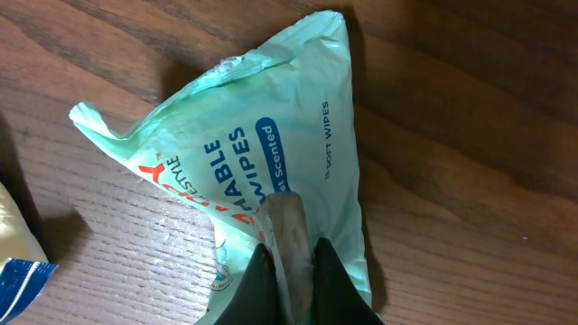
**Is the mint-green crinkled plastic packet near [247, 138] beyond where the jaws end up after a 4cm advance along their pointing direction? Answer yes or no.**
No

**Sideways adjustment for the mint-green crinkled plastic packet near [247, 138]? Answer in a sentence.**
To line the gripper up with the mint-green crinkled plastic packet near [247, 138], it needs to move 0.5in to the left.

